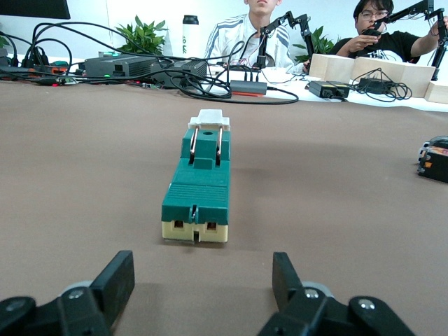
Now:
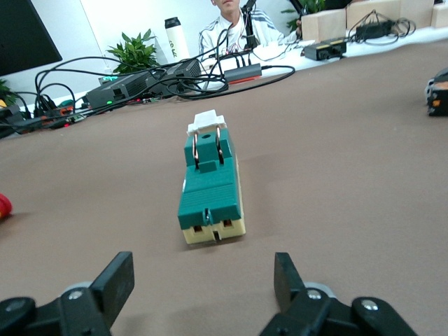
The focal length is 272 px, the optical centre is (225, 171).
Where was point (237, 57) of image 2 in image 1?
[246, 71]
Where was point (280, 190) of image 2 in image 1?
[268, 207]
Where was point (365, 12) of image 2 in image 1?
[370, 67]
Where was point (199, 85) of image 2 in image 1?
[203, 86]
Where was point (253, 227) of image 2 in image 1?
[235, 237]
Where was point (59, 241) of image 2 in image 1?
[18, 200]
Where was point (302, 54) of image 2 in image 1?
[306, 87]
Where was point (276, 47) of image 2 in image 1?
[283, 73]
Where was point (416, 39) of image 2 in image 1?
[411, 104]
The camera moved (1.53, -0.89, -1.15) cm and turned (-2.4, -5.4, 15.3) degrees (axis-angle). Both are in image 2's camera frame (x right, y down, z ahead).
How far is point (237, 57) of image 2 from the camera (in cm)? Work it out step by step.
Match in image 1: (246, 71)
Lens distortion: small
With the camera's turn undone = (246, 71) rotated by (2.4, 5.4, -15.3) degrees = (243, 52)
Disparity in x = 243 - 237 = 6 px, too small to triangulate
Depth by eye ≈ 72.9 cm
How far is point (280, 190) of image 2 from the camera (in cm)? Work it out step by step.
Match in image 1: (268, 207)
Lens distortion: small
With the camera's turn undone = (268, 207) rotated by (2.4, 5.4, -15.3) degrees = (301, 180)
Disparity in x = 301 - 280 = 21 px
Pixels from centre = 301 - 225 = 76 px
Depth = (focal length * move right - pixels from centre * move ahead) / disparity = (272 * 1.53 - 76 * (-1.15)) / 21 = (416.16 - (-87.4)) / 21 = 503.56 / 21 = 24.0 cm
